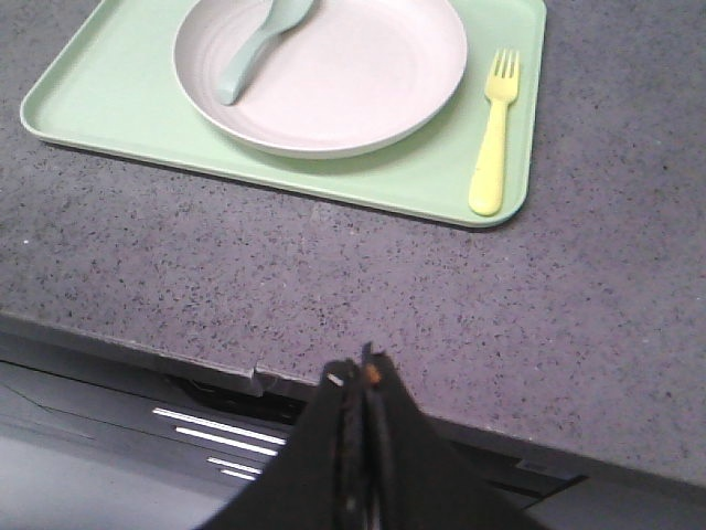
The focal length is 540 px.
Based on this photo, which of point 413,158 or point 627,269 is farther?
point 413,158

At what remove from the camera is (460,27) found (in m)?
0.423

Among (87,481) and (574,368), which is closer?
(574,368)

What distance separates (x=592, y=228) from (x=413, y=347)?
14.9 centimetres

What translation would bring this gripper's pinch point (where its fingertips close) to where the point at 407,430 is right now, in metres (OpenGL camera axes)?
(0.006, 0.005, 0.033)

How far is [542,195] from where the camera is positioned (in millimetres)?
377

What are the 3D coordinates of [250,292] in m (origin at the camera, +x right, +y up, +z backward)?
(-0.062, -0.025, -0.339)

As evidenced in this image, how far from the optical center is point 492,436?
0.298m

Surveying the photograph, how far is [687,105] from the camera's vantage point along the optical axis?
422 millimetres

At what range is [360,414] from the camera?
92 millimetres

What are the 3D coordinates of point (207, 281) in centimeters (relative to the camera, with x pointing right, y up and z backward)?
(-9.0, -1.8, -34.4)

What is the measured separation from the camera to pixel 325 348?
319 mm

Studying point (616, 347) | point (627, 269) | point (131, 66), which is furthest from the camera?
point (131, 66)

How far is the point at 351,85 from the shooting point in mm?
432

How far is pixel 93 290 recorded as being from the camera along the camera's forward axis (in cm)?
34.0

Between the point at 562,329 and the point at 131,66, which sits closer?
the point at 562,329

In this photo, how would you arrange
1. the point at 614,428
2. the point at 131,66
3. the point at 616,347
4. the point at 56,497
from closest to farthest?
the point at 614,428
the point at 616,347
the point at 131,66
the point at 56,497

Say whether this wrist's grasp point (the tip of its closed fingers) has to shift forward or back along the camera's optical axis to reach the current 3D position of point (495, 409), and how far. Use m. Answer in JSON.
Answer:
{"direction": "forward", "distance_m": 0.184}

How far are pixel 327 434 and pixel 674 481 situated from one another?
0.911 ft

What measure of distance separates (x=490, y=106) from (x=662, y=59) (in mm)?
158

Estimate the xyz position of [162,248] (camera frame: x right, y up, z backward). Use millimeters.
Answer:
(-122, 2, -357)

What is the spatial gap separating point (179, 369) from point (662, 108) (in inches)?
15.64

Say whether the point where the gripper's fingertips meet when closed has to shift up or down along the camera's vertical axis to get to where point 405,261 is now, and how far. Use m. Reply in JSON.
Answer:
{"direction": "up", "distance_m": 0.026}

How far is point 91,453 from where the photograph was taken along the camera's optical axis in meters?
1.178

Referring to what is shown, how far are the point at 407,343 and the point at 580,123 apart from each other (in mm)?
226

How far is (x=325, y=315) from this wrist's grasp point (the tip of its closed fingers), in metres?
0.215

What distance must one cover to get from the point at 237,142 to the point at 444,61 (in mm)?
173
